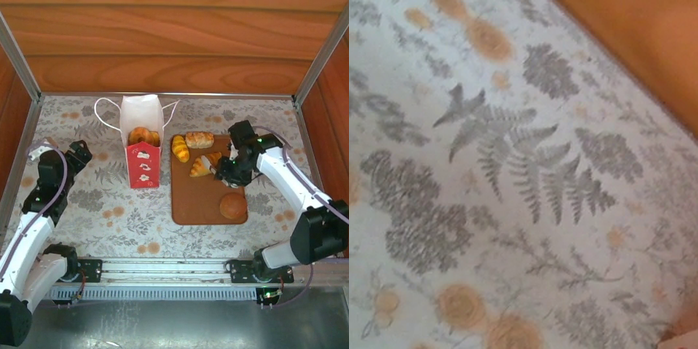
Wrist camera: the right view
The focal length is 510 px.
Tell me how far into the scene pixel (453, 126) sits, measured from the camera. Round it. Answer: 38 cm
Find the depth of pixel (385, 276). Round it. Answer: 30 cm
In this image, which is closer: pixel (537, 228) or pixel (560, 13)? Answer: Pixel (537, 228)
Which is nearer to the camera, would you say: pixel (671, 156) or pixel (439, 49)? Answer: Pixel (439, 49)
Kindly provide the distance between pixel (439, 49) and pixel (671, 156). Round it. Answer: 24 cm
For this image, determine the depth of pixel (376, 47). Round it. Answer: 38 cm
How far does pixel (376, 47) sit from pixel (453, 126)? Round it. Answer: 7 cm
